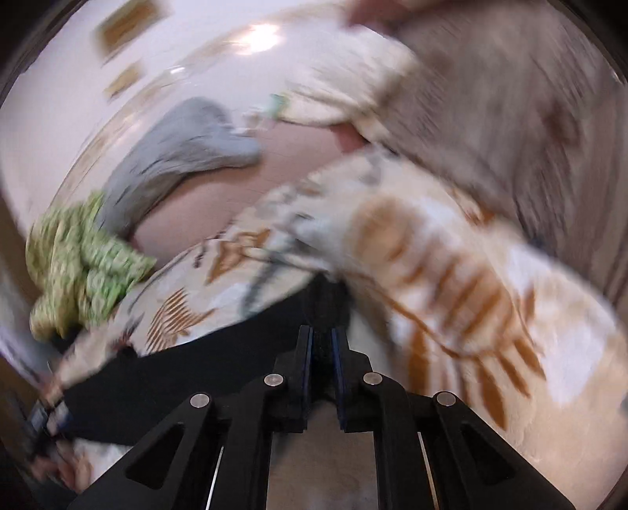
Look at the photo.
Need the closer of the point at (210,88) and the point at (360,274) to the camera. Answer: The point at (360,274) is closest.
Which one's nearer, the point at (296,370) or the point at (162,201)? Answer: Pretty sure it's the point at (296,370).
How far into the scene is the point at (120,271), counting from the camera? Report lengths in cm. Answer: Estimated at 48.2 centimeters.
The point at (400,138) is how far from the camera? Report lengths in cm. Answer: About 41.2 centimeters from the camera.
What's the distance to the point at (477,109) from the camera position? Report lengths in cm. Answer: 20.4 centimeters, roughly.
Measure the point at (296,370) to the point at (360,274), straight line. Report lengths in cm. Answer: Roughly 8.2 centimeters.
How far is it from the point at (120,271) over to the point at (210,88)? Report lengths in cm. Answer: I get 66.4 centimeters.
